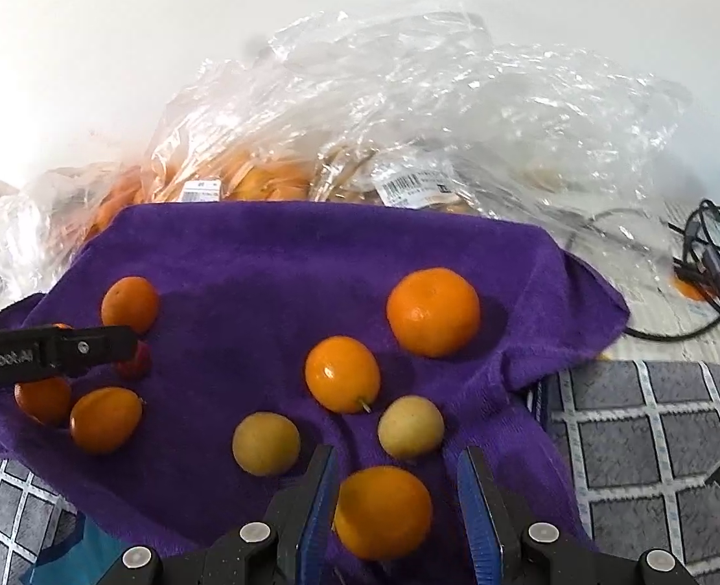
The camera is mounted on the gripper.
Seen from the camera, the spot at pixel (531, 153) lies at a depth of 26 centimeters.
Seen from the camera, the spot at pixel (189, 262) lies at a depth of 27 centimeters.
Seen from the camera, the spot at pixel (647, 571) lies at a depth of 5 centimeters.
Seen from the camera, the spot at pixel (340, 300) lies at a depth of 22 centimeters.
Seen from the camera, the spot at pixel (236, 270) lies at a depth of 26 centimeters.
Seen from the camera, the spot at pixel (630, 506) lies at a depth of 12 centimeters.
